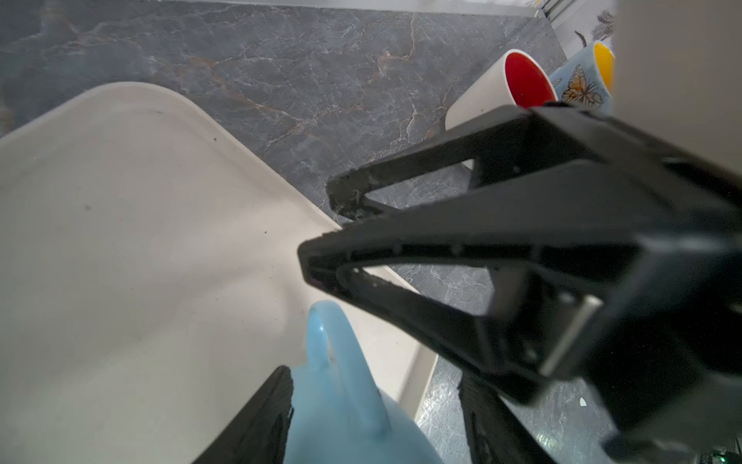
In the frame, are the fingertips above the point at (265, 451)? Yes.
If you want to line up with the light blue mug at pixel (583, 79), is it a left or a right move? Right.
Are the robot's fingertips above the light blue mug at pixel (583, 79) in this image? No.
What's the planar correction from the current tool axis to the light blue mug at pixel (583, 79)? 19.4 cm right; 9.6 cm up.
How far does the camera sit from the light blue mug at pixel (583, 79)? 24.2 cm.
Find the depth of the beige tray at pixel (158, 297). 14.2 cm.
